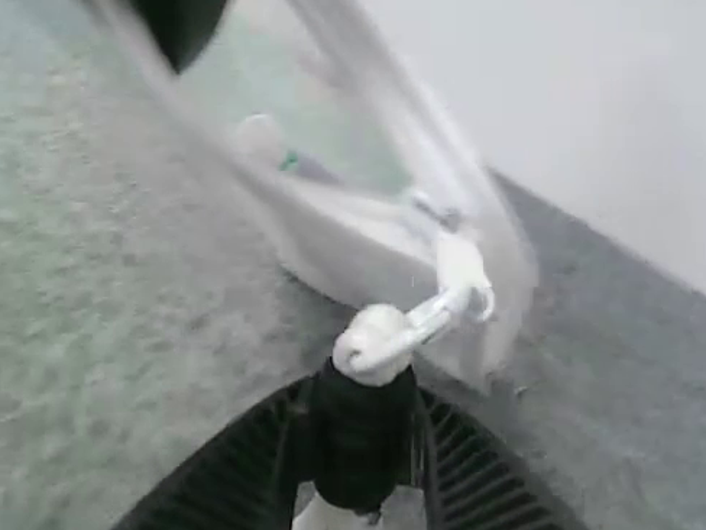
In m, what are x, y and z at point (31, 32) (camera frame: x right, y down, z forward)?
(-0.231, -0.168, 0.492)

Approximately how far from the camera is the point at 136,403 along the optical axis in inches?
10.63

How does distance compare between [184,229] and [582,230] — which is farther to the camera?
[582,230]

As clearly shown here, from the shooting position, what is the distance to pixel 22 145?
38.2 cm

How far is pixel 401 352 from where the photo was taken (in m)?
0.122

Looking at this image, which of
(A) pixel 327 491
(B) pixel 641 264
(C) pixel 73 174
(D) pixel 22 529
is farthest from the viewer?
(B) pixel 641 264

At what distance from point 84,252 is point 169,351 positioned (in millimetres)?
73

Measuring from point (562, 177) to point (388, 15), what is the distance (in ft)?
0.615

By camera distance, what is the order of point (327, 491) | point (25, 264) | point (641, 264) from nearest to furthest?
point (327, 491)
point (25, 264)
point (641, 264)

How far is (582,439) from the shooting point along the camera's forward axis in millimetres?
313

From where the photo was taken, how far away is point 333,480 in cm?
11.8

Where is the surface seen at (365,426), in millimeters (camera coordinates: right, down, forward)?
(2, 29, 117)

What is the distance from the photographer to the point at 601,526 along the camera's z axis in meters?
0.278

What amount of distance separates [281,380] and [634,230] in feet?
0.959

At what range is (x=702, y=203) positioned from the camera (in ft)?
1.364

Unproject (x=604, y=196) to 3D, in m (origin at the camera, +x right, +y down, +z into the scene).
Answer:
(0.181, -0.050, 0.458)

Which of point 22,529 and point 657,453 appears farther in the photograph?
point 657,453

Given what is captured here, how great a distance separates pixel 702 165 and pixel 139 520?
417mm

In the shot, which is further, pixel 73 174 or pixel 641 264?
pixel 641 264

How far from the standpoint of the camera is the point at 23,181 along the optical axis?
0.357 metres

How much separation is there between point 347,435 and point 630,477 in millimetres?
239

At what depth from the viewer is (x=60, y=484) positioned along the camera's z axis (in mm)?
238

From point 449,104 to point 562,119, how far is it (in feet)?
0.314
